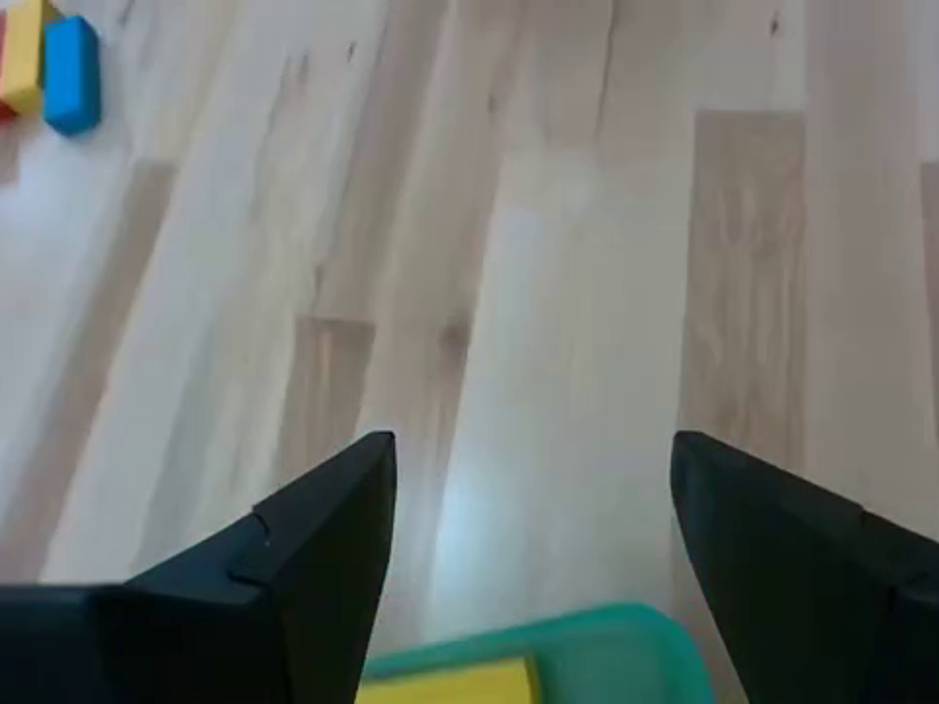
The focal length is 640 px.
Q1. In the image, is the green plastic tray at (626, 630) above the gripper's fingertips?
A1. No.

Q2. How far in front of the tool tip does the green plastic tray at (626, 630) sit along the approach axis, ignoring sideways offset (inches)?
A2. 3.2 in more.

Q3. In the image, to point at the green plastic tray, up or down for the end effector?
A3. Down, toward the green plastic tray.

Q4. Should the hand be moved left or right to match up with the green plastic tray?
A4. That's right.

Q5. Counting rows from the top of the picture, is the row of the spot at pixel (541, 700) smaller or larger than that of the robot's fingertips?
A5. The row number is larger for the spot at pixel (541, 700).

